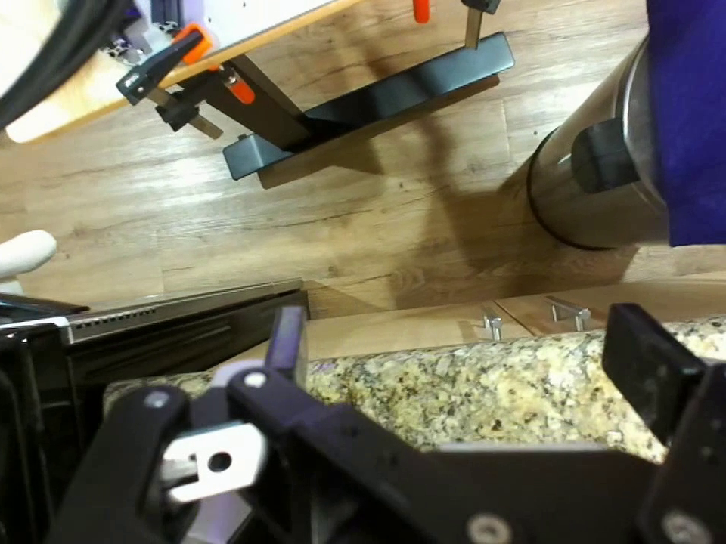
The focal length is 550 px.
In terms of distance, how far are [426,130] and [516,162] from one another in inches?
8.55

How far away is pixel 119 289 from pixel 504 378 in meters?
1.22

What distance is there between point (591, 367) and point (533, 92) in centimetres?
97.3

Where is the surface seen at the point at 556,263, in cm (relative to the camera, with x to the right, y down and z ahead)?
(43.4, -1.9, 125.0)

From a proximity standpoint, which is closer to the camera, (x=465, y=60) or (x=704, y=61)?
(x=704, y=61)

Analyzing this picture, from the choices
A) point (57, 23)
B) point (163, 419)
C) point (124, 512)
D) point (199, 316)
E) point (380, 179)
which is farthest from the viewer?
point (380, 179)

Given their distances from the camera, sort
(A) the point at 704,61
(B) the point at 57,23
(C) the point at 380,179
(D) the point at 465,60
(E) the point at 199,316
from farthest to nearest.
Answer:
(C) the point at 380,179
(D) the point at 465,60
(E) the point at 199,316
(B) the point at 57,23
(A) the point at 704,61

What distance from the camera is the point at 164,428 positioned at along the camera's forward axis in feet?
0.32

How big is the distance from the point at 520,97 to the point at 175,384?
3.461 feet

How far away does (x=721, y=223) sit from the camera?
1.695ft

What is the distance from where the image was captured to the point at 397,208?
4.259 ft

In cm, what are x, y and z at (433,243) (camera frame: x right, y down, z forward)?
(16.3, -6.6, 128.7)

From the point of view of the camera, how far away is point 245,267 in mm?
1353

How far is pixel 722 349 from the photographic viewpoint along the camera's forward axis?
0.41m

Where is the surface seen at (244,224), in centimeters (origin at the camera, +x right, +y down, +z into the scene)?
(-29.0, -11.6, 135.2)

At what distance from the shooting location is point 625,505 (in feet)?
0.28

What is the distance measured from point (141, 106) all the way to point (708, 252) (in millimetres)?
1364

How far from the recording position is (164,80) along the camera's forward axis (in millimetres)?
589

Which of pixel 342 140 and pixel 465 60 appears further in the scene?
pixel 342 140

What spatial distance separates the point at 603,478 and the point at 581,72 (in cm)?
131.9

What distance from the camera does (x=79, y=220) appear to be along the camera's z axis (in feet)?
4.67

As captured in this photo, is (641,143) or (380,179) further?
(380,179)

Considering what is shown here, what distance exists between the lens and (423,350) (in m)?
0.46
